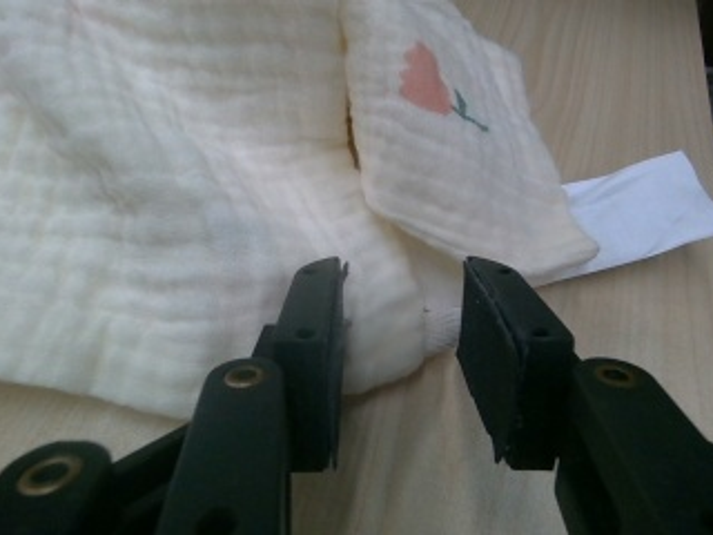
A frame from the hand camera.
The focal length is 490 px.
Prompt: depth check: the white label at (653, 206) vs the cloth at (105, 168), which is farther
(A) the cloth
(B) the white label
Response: B

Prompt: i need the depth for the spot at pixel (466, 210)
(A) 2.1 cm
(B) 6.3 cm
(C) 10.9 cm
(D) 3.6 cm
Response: C

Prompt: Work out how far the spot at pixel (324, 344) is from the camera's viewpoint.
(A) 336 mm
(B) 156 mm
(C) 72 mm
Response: C

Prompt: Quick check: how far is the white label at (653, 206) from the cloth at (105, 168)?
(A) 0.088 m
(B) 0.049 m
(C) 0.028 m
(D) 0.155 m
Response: D

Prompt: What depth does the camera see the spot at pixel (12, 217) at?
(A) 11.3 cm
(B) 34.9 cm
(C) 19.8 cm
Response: A

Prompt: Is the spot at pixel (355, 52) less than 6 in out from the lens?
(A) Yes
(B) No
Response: A

